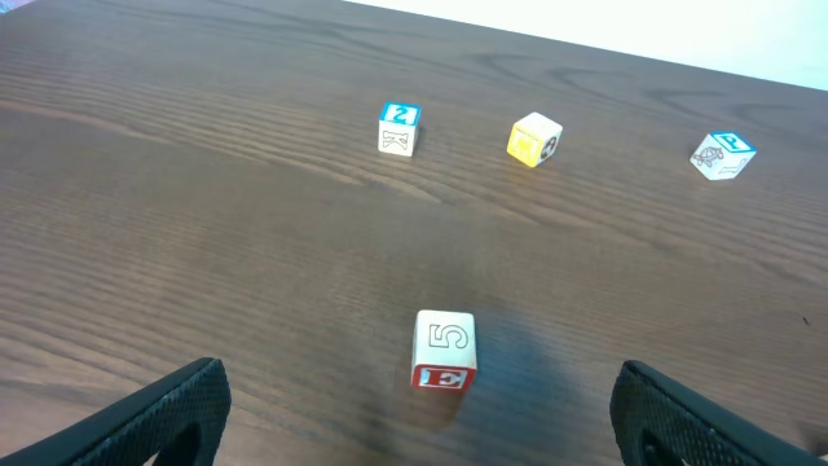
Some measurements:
what is distance of the cube at 726,150 to the camera

350 mm

Is the target, the yellow block at 524,148, left or right of where the fingers are?

right

Tell me the sideways offset of the cube at 726,150 relative to the end effector.

261 mm right

The yellow block at 524,148 — how far ahead of the fingertips along the approach axis?

276 mm

